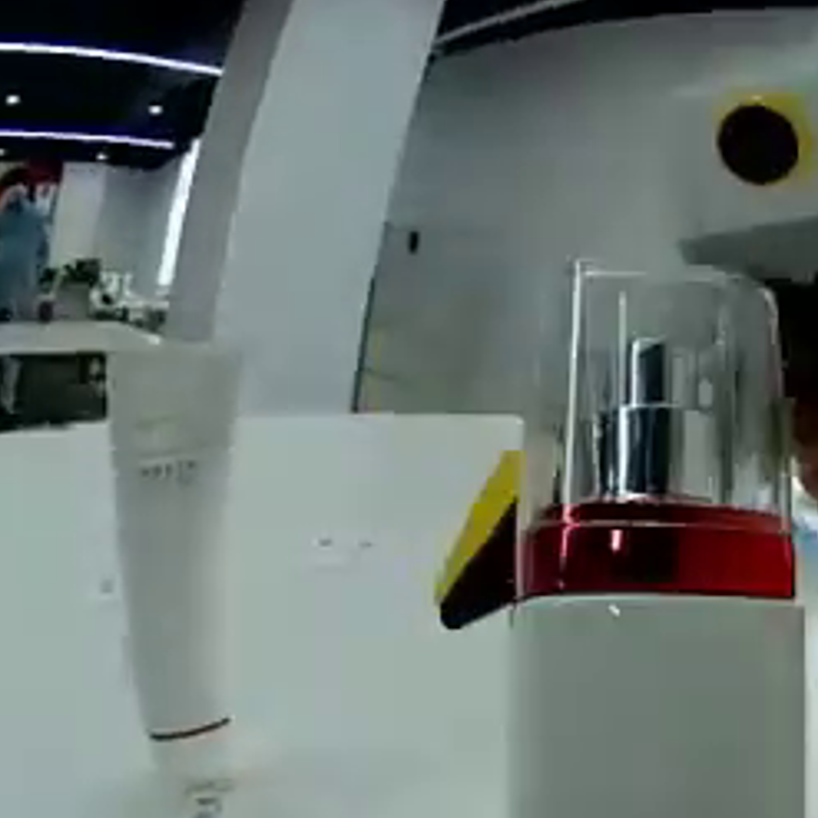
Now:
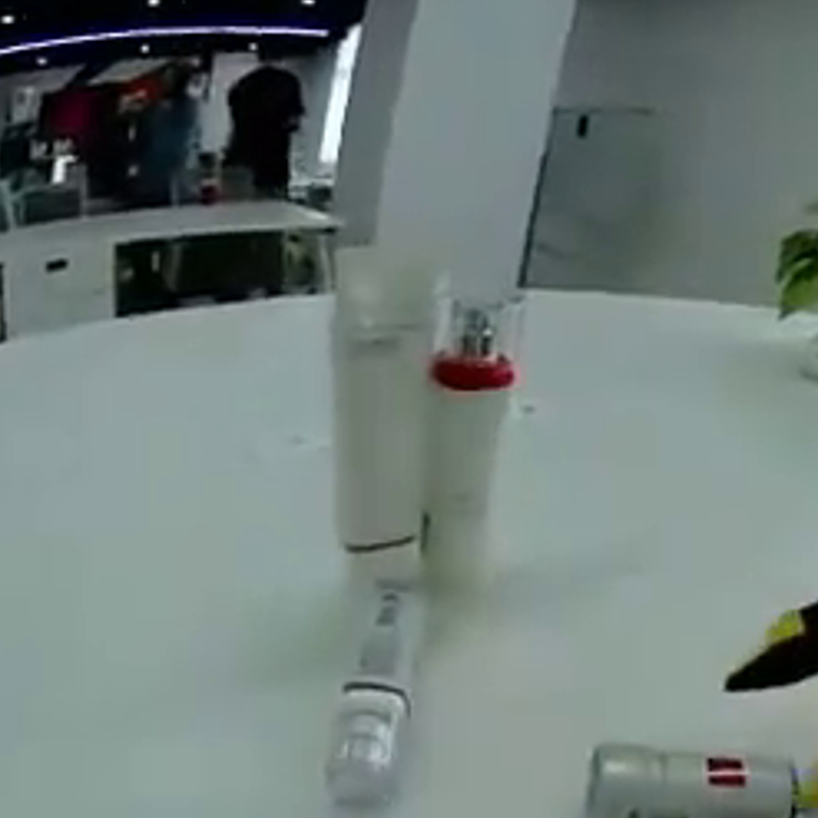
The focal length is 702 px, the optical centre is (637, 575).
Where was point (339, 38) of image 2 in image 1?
[182, 150]
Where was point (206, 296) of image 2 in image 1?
[43, 422]
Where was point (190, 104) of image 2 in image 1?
[37, 215]
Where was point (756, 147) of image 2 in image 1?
[586, 258]
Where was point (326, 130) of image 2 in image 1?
[165, 252]
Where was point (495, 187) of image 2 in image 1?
[326, 307]
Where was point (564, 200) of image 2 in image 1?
[395, 321]
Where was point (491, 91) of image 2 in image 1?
[325, 205]
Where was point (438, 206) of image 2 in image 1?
[270, 329]
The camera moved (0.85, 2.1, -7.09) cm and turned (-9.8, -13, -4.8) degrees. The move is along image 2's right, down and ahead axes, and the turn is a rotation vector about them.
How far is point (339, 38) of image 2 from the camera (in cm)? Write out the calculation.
In image 1: (182, 150)
Lens distortion: too large to triangulate
Depth ≈ 431.6 cm
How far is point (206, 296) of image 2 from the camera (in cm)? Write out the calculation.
In image 1: (43, 422)
Lens distortion: too large to triangulate
Depth ≈ 260.2 cm
